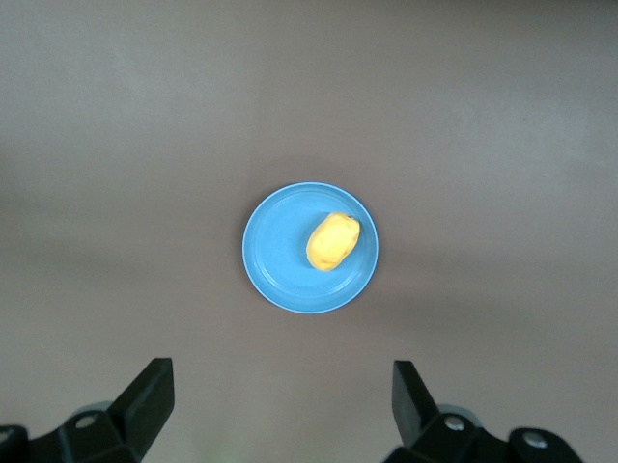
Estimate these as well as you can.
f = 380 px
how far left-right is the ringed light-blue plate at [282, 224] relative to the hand left by 0.029 m
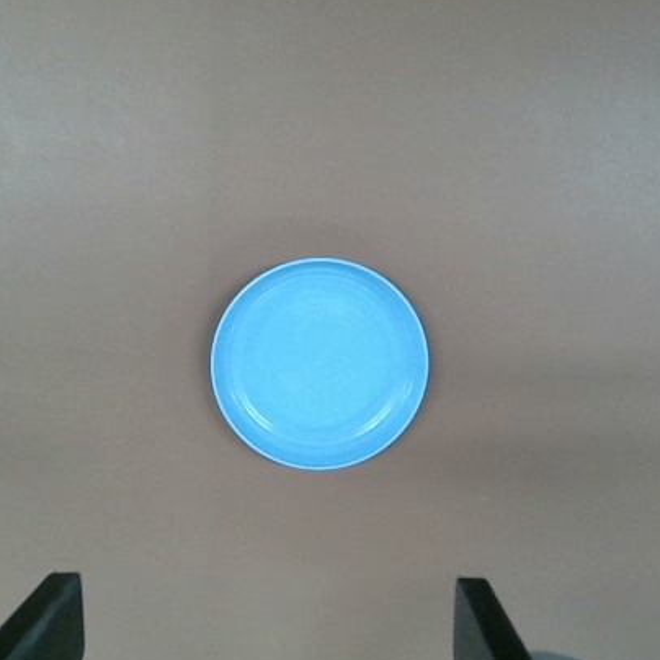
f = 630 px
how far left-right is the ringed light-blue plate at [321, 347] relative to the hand right by 0.019 m
